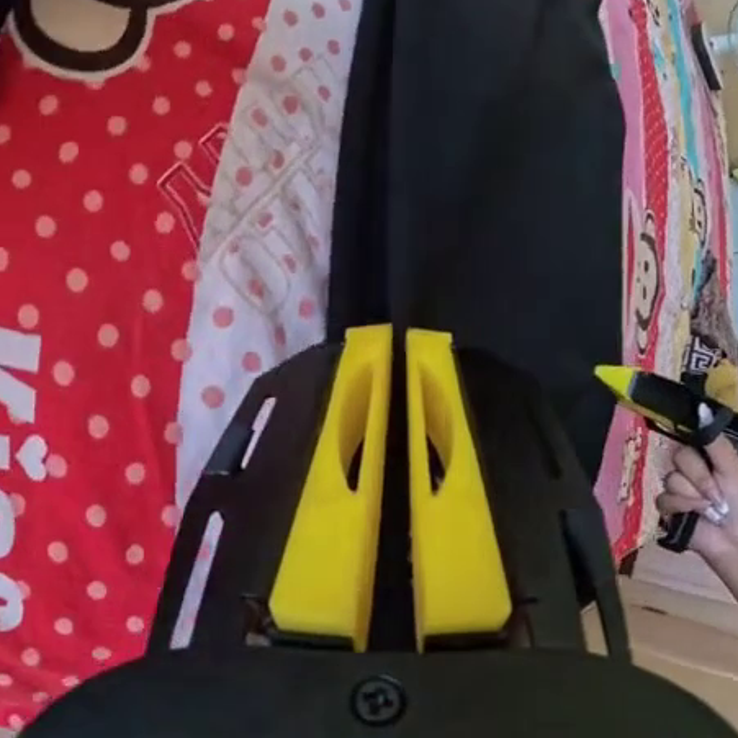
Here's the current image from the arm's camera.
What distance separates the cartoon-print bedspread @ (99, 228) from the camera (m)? Approximately 0.149 meters.
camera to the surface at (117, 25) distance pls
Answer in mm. Approximately 141 millimeters.
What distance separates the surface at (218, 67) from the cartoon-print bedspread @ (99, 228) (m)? Approximately 0.089 meters.
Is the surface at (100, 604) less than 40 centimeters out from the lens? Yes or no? Yes.
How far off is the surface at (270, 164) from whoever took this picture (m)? Approximately 0.193 meters.
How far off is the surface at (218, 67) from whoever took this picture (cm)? Approximately 17.1 centimeters.
